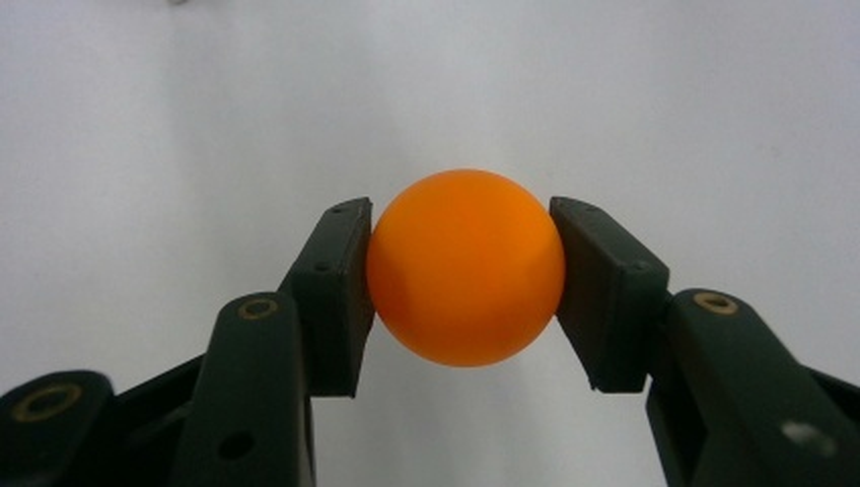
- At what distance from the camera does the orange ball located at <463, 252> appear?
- 8.9 cm.
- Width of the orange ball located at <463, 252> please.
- 4.2 cm.
